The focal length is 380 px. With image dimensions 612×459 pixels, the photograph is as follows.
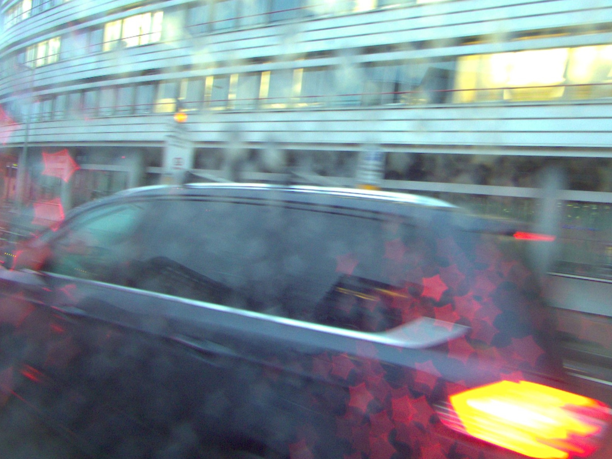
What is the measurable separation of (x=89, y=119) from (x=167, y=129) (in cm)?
921

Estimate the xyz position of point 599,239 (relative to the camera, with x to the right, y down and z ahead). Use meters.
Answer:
(8.83, 0.30, 11.23)

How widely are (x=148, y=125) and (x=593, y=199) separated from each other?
48.0ft

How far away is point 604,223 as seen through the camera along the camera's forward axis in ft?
36.5

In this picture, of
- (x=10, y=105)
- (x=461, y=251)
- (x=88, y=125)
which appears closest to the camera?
(x=461, y=251)

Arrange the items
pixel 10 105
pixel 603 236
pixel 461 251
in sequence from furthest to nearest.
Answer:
pixel 10 105 → pixel 603 236 → pixel 461 251

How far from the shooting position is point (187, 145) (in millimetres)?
14574

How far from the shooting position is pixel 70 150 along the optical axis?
2197cm

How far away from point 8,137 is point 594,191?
120 ft

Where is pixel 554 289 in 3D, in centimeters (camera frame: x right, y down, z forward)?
(77, 18, 116)

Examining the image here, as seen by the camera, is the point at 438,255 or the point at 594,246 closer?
the point at 438,255

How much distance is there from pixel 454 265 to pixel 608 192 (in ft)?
41.8

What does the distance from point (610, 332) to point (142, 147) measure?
15.7 meters

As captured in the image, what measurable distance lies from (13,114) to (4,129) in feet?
4.37

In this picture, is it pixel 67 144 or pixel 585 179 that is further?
pixel 67 144

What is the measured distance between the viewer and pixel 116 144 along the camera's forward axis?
13.4 meters

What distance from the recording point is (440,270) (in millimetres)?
1306

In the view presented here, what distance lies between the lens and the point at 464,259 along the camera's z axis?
1.38 metres

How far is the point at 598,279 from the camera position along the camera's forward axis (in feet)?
35.6

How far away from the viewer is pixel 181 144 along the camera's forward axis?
47.2ft

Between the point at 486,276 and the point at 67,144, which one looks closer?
the point at 486,276

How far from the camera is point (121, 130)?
1338 centimetres

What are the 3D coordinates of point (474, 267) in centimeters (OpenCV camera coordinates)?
(59, 13, 130)
